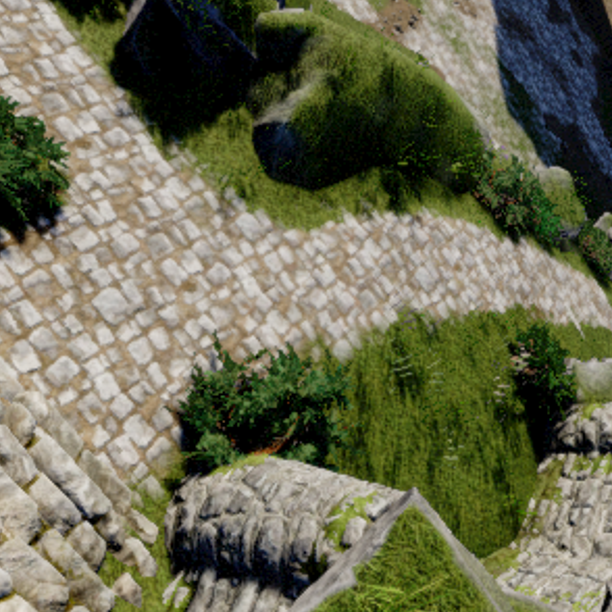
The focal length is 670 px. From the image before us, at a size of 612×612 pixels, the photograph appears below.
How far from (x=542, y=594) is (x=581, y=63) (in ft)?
90.8

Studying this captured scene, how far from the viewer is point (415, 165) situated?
14911mm

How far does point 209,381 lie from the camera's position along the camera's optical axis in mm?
10374

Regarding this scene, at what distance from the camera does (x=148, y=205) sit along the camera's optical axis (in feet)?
36.5

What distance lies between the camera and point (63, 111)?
36.0 feet

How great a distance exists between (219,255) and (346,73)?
4.69 meters

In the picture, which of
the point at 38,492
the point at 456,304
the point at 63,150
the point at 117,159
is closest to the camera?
the point at 38,492

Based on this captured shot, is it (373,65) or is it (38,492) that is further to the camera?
(373,65)

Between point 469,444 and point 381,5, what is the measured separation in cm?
1524

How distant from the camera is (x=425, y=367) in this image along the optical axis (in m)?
13.0

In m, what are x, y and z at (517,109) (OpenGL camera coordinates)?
(8.22, 7.62, -24.22)

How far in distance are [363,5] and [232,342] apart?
14438 millimetres

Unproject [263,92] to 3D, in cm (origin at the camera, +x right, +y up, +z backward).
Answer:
(-82, 416, -1276)

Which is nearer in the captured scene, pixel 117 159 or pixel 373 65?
pixel 117 159

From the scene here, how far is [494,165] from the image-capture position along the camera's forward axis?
17.7m

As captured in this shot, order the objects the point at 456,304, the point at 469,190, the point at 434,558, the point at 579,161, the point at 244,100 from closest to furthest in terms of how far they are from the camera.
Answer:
the point at 434,558 < the point at 244,100 < the point at 456,304 < the point at 469,190 < the point at 579,161

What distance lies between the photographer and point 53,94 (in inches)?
432

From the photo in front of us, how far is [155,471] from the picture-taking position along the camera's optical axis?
9.75m

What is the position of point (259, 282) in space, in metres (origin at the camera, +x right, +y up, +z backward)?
(-0.71, 0.48, -11.67)

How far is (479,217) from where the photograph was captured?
1615 cm

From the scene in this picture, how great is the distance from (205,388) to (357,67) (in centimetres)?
708

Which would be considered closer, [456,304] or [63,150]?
[63,150]

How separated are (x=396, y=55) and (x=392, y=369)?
7094mm
